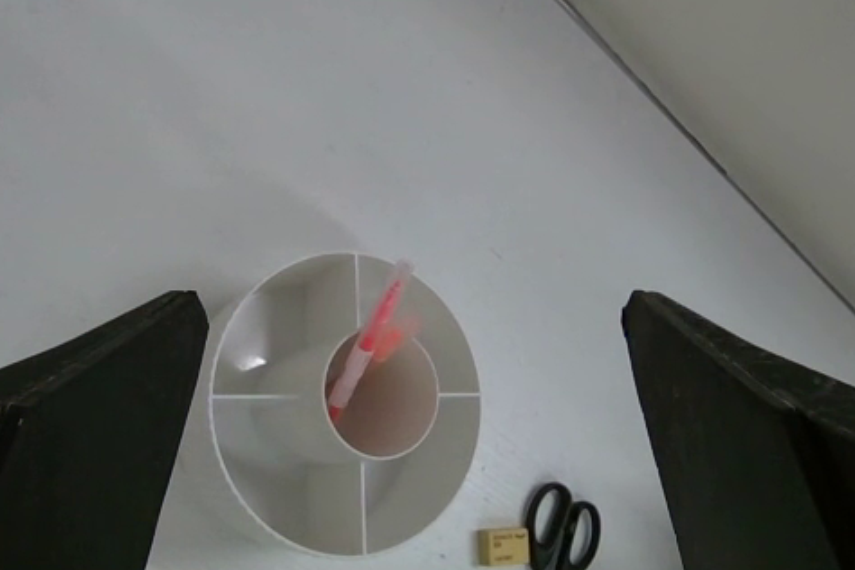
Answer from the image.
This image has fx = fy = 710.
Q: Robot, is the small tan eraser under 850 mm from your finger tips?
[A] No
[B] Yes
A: B
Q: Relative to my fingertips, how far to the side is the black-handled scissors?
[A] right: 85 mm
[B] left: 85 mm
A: A
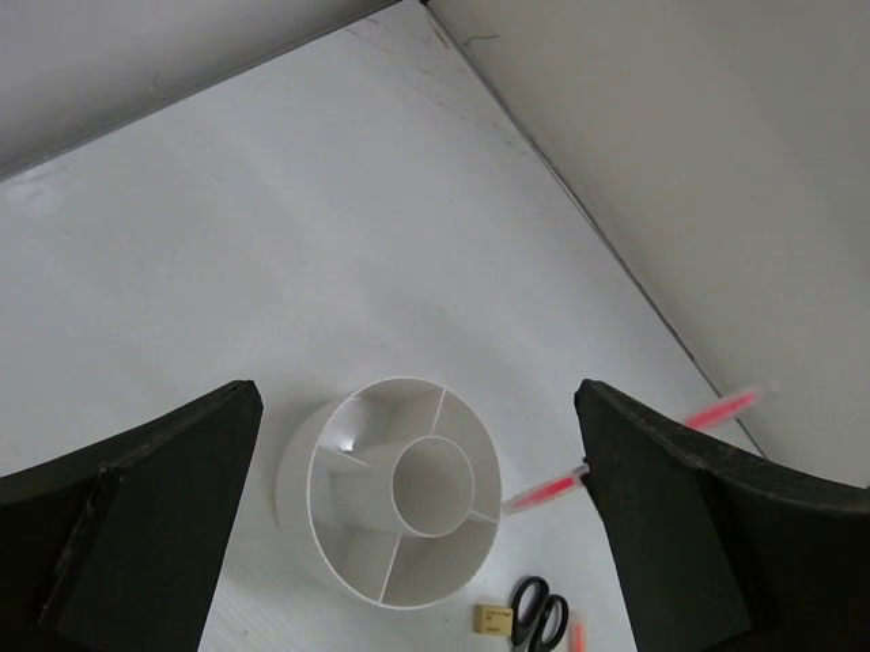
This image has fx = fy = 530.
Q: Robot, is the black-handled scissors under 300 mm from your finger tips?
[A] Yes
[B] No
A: B
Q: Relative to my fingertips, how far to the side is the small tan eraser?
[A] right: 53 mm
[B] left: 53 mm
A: A
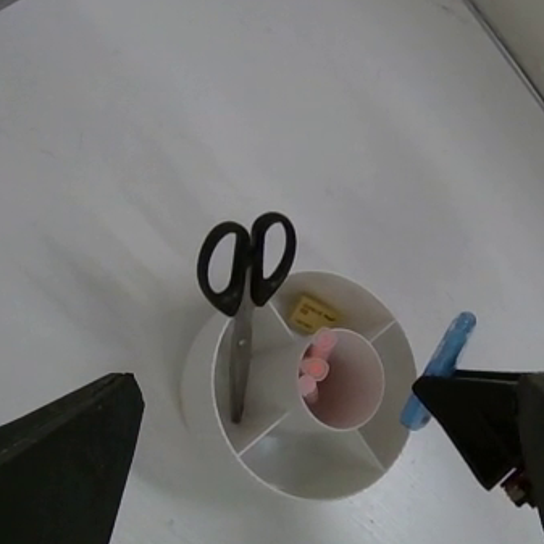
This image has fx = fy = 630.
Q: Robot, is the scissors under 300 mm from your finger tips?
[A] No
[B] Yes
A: B
